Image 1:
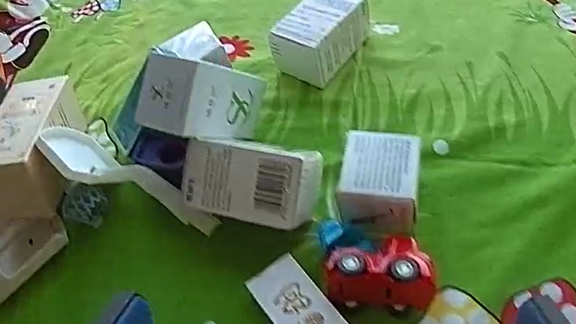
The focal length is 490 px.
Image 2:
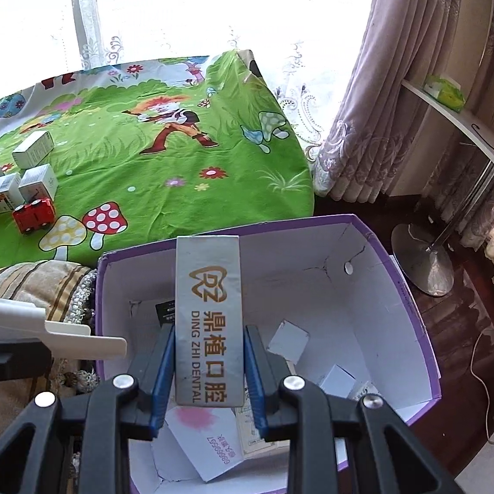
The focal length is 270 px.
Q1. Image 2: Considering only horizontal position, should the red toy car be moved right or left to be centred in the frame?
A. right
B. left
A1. A.

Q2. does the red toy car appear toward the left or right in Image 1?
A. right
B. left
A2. A.

